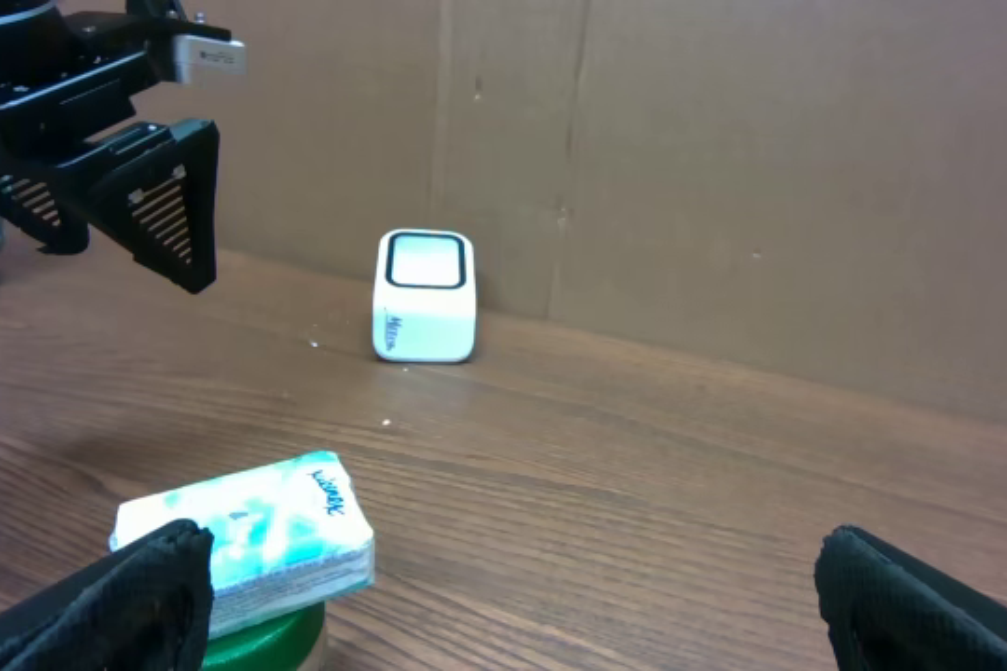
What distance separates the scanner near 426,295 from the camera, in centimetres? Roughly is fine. 53 centimetres
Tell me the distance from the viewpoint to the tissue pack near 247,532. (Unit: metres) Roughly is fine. 0.20 metres
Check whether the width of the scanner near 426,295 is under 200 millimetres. yes
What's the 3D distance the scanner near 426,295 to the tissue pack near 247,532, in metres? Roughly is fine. 0.35 metres
